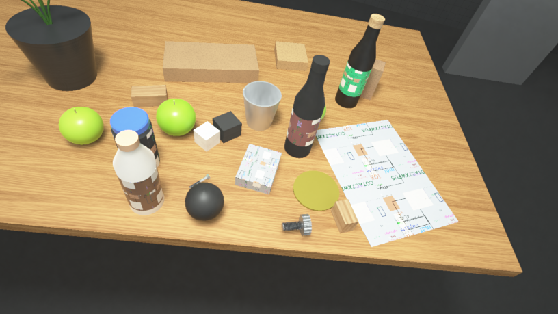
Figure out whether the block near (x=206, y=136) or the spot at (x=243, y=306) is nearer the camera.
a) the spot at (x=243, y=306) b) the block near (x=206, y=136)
b
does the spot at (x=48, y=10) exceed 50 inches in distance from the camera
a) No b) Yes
a
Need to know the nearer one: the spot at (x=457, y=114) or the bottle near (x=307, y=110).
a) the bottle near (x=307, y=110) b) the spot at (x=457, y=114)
a
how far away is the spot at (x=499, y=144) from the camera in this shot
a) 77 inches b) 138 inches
a
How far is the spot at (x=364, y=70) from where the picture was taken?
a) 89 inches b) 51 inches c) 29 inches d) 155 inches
c
